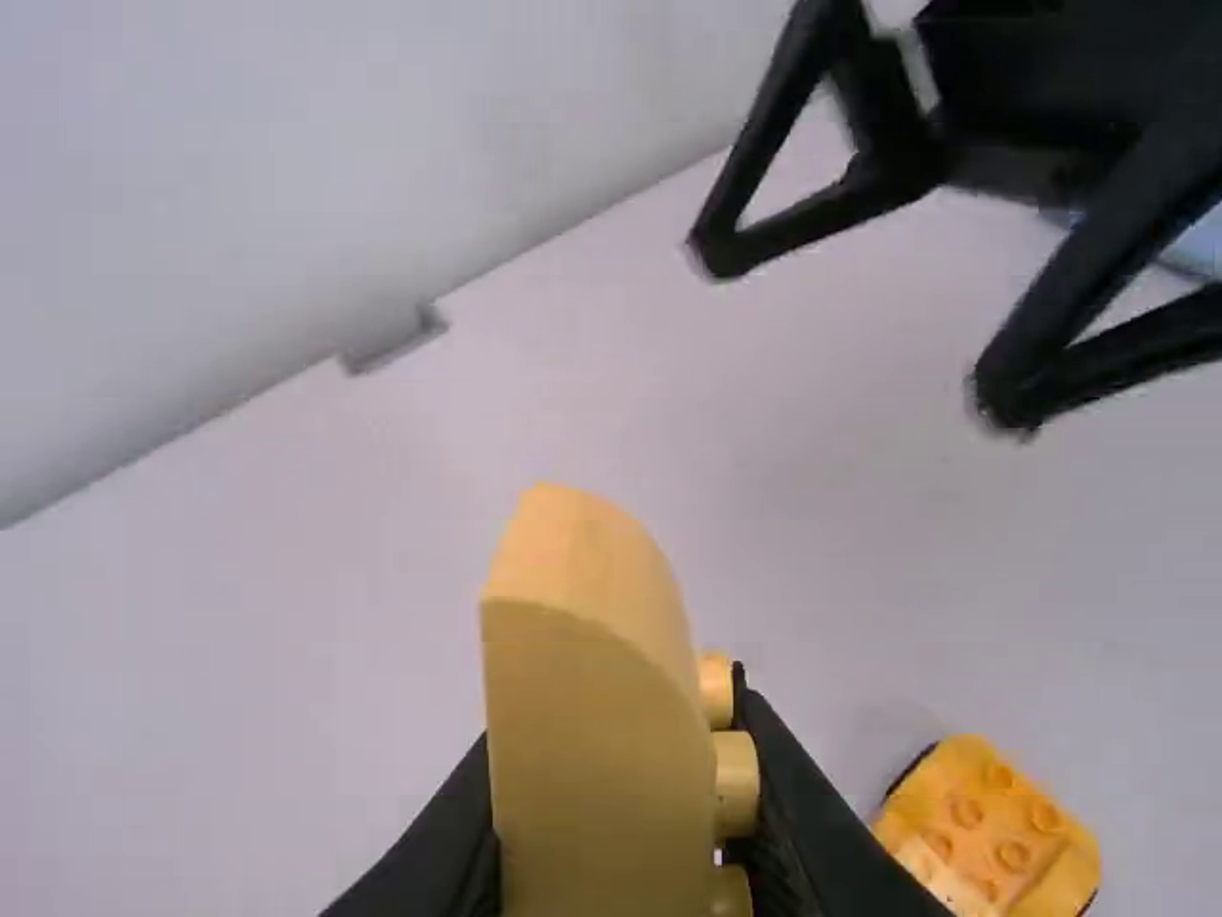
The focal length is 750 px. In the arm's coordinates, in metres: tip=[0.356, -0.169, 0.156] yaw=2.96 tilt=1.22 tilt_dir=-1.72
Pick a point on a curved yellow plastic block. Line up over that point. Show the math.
Curved yellow plastic block: pixel (600, 740)
Spot straight below the gripper: (631, 736)
Error right in the image ≈ 0.001 m
Error up in the image ≈ -0.015 m
Image right, in the arm's axes = (cos(yaw), sin(yaw)) = (cos(2.96), sin(2.96)) = (-0.984, 0.181)
Image up, in the arm's axes = (-sin(yaw), cos(yaw)) = (-0.181, -0.984)
Move = error right × image right + error up × image up = 0.001 × (-0.984, 0.181) + (-0.015) × (-0.181, -0.984) = (0.002, 0.015) m
New position = tip + move = (0.356, -0.169) + (0.002, 0.015) = (0.358, -0.154) m
Distance to move = √(0.002² + 0.015²) = 0.015 m
Lined up to begin with (within 0.02 m)? 0.015 < 0.02, so yes
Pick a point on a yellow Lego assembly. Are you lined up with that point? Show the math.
Yellow Lego assembly: pixel (969, 826)
Spot straight below the gripper: (631, 736)
Error right in the image ≈ 0.088 m
Error up in the image ≈ 0.036 m (measured parallel to the ground, though from here the point appears below the landing spot)
Image right, in the arm's axes = (cos(yaw), sin(yaw)) = (cos(2.96), sin(2.96)) = (-0.984, 0.181)
Image up, in the arm's axes = (-sin(yaw), cos(yaw)) = (-0.181, -0.984)
Move = error right × image right + error up × image up = 0.088 × (-0.984, 0.181) + 0.036 × (-0.181, -0.984) = (-0.093, -0.019) m
New position = tip + move = (0.356, -0.169) + (-0.093, -0.019) = (0.263, -0.188) m
Distance to move = √((-0.093)² + (-0.019)²) = 0.095 m
Lined up (within 0.02 m)? 0.095 ≥ 0.02, so no
